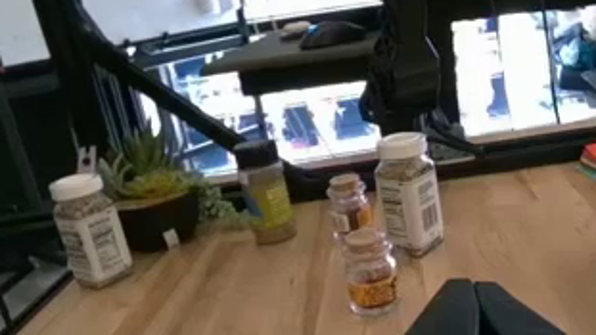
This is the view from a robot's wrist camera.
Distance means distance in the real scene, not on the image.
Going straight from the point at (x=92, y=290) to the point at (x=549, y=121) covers 58.2 cm.
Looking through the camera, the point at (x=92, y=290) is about 65.0 cm away.
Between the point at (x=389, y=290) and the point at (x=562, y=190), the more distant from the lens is the point at (x=562, y=190).
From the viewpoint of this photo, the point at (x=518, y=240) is 54.4 cm away.
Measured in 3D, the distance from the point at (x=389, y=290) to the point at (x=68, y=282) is 37.1 cm.
